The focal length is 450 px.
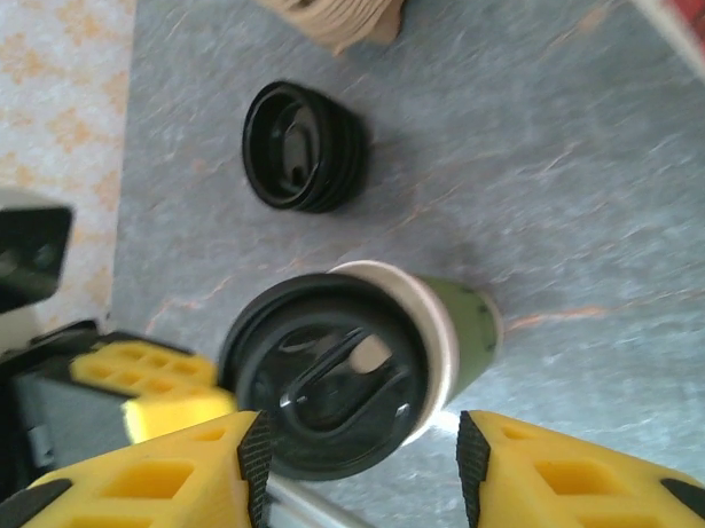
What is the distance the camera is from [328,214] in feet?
1.21

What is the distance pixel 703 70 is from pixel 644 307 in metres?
0.12

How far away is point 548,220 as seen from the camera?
265 millimetres

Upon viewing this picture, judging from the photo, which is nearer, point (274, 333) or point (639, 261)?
point (274, 333)

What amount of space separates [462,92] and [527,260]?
12.1 cm

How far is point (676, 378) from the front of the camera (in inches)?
8.87

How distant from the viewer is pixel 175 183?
50.6 centimetres

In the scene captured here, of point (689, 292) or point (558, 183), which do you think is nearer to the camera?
point (689, 292)

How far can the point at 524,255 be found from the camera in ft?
0.90

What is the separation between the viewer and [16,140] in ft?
1.84

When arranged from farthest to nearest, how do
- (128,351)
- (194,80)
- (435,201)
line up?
(194,80) → (435,201) → (128,351)

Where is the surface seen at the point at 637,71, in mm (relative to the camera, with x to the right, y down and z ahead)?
(155, -105, 238)

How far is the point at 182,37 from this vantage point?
503 mm

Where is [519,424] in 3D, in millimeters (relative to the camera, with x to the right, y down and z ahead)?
(31, 29, 81)

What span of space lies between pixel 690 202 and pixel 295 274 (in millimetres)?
282

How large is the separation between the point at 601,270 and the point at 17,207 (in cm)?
27.4

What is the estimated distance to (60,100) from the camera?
591mm
